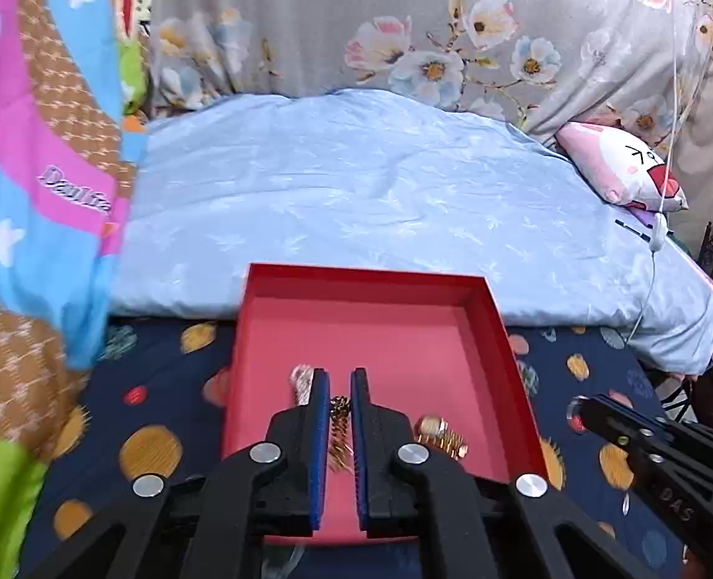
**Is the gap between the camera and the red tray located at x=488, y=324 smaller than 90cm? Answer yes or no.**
yes

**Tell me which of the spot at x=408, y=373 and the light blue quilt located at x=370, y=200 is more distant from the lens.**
the light blue quilt located at x=370, y=200

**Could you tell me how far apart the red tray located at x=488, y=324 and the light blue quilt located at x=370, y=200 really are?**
30.4cm

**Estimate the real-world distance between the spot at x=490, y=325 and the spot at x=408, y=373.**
9.6cm

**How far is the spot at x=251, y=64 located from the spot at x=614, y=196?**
105.5cm

